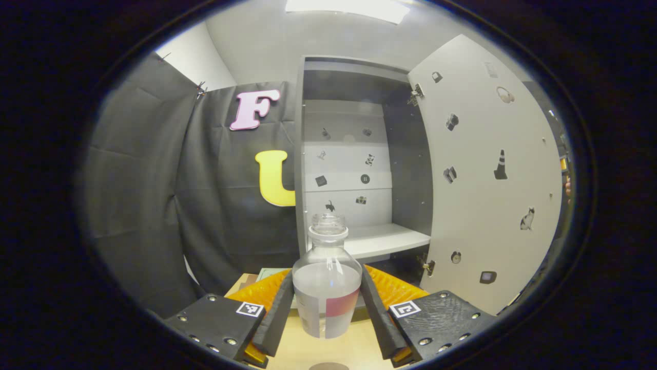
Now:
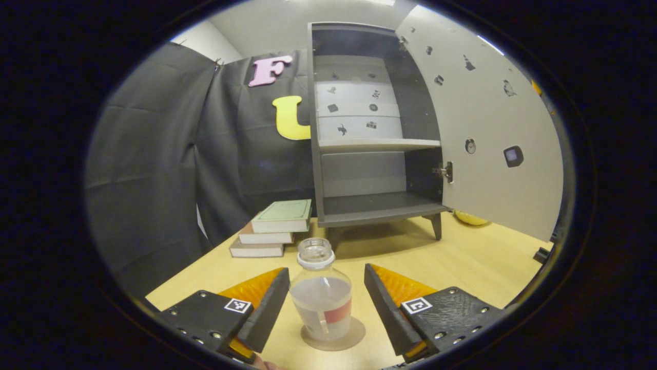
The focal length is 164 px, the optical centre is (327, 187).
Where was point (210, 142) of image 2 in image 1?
[191, 196]
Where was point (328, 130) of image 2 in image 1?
[315, 205]
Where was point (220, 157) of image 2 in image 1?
[203, 214]
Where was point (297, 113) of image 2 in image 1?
[282, 173]
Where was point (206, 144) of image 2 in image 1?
[187, 198]
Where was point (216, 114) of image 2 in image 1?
[195, 163]
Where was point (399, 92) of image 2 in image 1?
[395, 156]
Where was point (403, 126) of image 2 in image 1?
[394, 202]
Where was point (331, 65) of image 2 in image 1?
[322, 116]
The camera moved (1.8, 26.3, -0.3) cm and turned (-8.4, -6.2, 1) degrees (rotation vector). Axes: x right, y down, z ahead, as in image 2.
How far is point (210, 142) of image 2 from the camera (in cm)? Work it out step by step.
In image 1: (191, 196)
Lens distortion: too large to triangulate
Estimated depth ≈ 75.1 cm
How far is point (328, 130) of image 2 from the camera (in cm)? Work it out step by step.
In image 1: (315, 205)
Lens distortion: too large to triangulate
Estimated depth ≈ 64.4 cm
